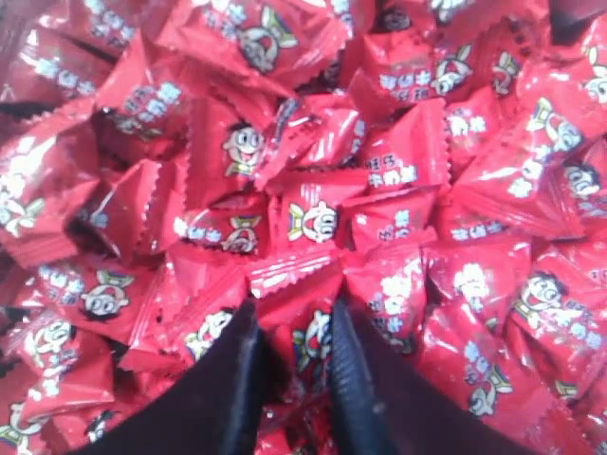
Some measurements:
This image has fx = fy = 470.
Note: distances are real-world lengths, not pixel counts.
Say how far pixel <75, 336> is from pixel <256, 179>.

6.8 centimeters

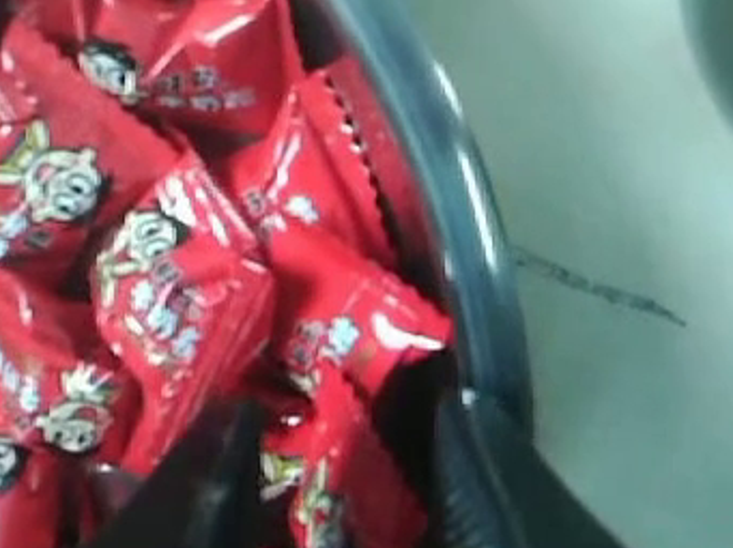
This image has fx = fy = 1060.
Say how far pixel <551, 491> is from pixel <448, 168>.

4.2 centimeters

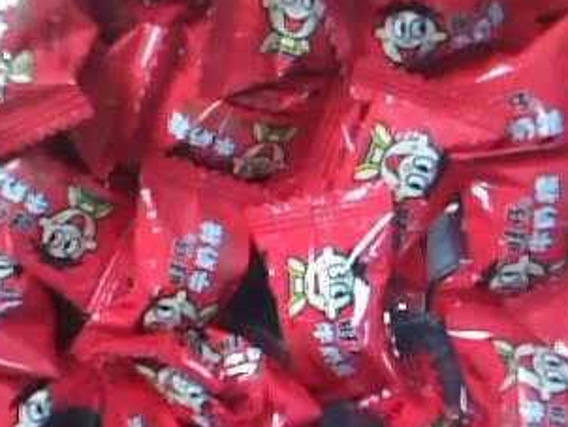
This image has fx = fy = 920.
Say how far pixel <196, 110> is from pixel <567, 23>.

6.8 centimeters

